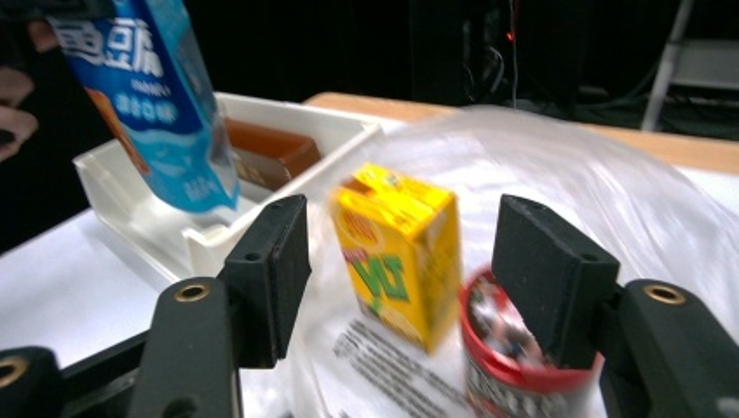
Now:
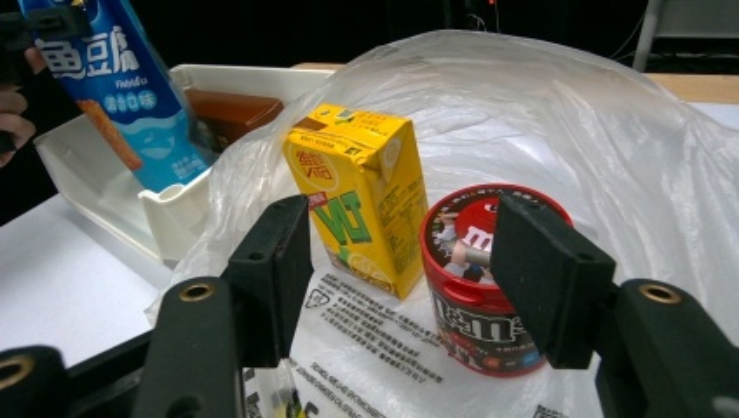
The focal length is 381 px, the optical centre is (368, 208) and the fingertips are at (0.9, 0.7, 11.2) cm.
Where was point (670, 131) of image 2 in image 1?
[703, 227]
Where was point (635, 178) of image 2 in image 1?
[667, 266]
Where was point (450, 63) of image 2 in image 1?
[490, 136]
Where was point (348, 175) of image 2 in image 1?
[393, 241]
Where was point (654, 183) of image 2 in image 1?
[686, 275]
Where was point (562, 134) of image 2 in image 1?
[593, 210]
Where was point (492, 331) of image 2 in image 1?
[524, 404]
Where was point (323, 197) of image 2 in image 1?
[363, 253]
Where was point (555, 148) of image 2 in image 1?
[585, 221]
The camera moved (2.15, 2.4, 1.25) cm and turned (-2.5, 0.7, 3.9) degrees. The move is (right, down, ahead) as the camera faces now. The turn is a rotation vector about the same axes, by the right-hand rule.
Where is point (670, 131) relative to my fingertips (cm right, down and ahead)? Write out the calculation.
Same point in image 1: (703, 227)
Lens distortion: small
Corrected for the turn = (703, 227) rotated by (2.5, -0.7, -3.9) degrees = (695, 188)
Disparity in y = 188 − 131 = 57 px
Pixels from centre = 188 − 208 = -20 px
Depth = (focal length × move down − pixels from centre × move ahead) / disparity = (381 × 2.4 − (-20) × 1.25) / 57 = (914.4 − (-25)) / 57 = 939.4 / 57 = 16.5 cm
Right of the camera = (x − centre x) × depth / focal length = (670 − 368) × 16.5 / 381 = 13.1 cm
Down from the camera = (y − centre y) × depth / focal length = (131 − 208) × 16.5 / 381 = -3.3 cm
From the fingertips = (right, down, depth) − fingertips = (13.1, -3.3, 16.5) − (0.9, 0.7, 11.2) = (12.2, -4.0, 5.3) cm
Would closing now pinch that exact spot? no
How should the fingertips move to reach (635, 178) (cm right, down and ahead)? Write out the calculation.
Same point in image 1: (667, 266)
Lens distortion: small
Corrected for the turn = (667, 266) rotated by (2.5, -0.7, -3.9) degrees = (661, 229)
Disparity in y = 229 − 178 = 51 px
Pixels from centre = 229 − 208 = 21 px
Depth = (focal length × move down − pixels from centre × move ahead) / disparity = (381 × 2.4 − 21 × 1.25) / 51 = (914.4 − 26.25) / 51 = 888.15 / 51 = 17.4 cm
Right of the camera = (x − centre x) × depth / focal length = (635 − 368) × 17.4 / 381 = 12.2 cm
Down from the camera = (y − centre y) × depth / focal length = (178 − 208) × 17.4 / 381 = -1.4 cm
From the fingertips = (right, down, depth) − fingertips = (12.2, -1.4, 17.4) − (0.9, 0.7, 11.2) = (11.3, -2.1, 6.2) cm
Would closing now pinch that exact spot? no
